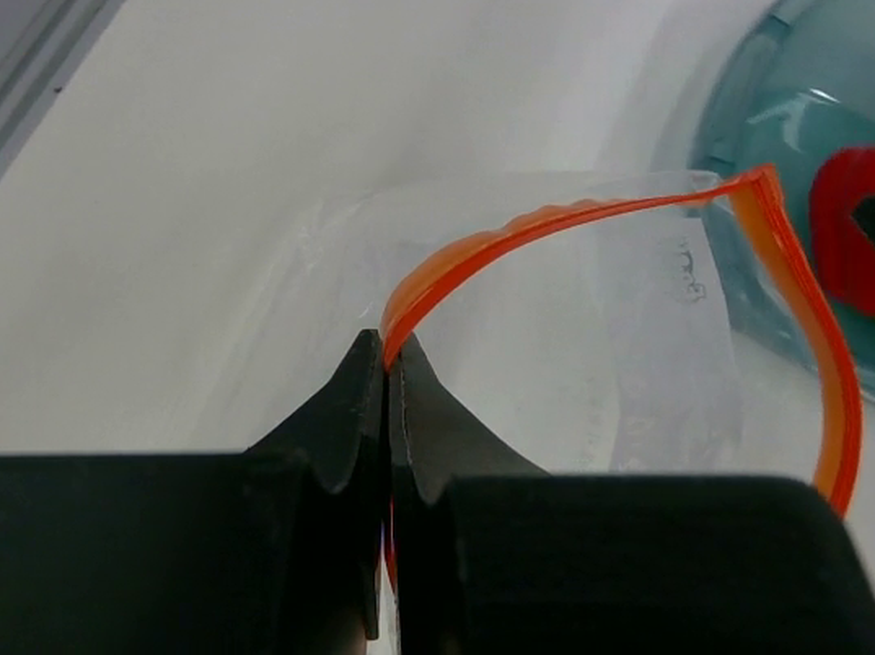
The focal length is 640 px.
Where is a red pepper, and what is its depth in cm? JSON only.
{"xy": [854, 272], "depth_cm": 38.5}
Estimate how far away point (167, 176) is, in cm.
40.3
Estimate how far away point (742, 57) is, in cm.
36.4
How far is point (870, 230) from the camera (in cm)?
28.6
